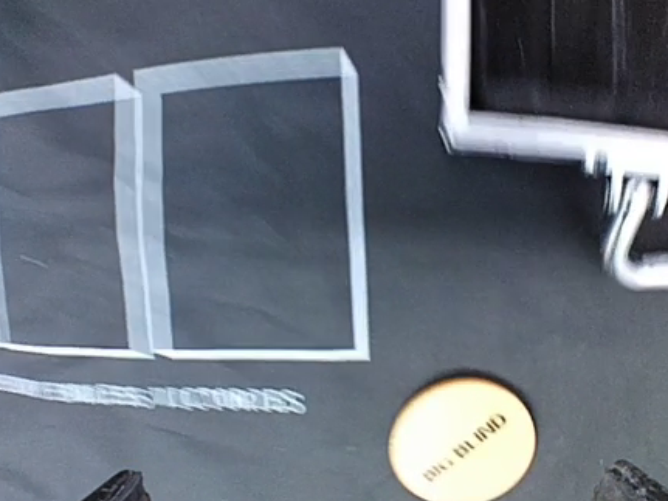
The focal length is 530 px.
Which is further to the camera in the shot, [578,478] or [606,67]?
[578,478]

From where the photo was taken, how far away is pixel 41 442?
191mm

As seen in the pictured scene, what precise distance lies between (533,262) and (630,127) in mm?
54

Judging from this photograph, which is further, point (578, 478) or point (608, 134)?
point (578, 478)

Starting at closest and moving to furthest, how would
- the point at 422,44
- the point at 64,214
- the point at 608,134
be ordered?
the point at 608,134, the point at 422,44, the point at 64,214

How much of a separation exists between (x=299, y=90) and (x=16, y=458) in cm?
19.6

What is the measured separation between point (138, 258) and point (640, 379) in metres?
0.18

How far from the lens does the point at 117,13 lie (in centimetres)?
16.7

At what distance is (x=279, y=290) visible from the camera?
0.561ft

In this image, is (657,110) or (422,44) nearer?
(657,110)

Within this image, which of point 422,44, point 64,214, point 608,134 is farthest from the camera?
point 64,214

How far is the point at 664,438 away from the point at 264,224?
0.536 ft

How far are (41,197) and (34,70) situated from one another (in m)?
0.05

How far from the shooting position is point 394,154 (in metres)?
0.16

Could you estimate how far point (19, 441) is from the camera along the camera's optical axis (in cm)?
19.3

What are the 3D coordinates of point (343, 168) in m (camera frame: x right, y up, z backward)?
(0.003, 0.026, -0.164)

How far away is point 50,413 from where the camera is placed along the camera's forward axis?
189mm

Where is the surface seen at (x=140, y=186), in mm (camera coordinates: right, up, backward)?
(-67, 21, -173)

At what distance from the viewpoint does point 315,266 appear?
0.553 ft

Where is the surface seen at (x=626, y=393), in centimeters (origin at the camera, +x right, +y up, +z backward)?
(10.1, -5.1, -16.1)

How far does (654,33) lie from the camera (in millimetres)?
139

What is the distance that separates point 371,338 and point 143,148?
0.10m

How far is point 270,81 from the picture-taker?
6.44 inches
